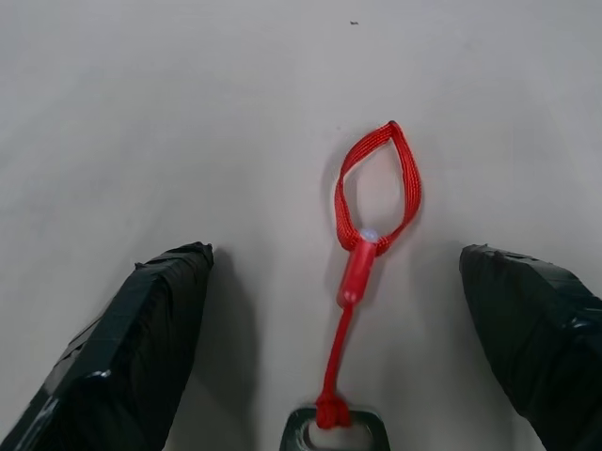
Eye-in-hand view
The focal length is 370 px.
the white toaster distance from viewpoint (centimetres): white toaster not visible
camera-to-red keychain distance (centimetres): 9
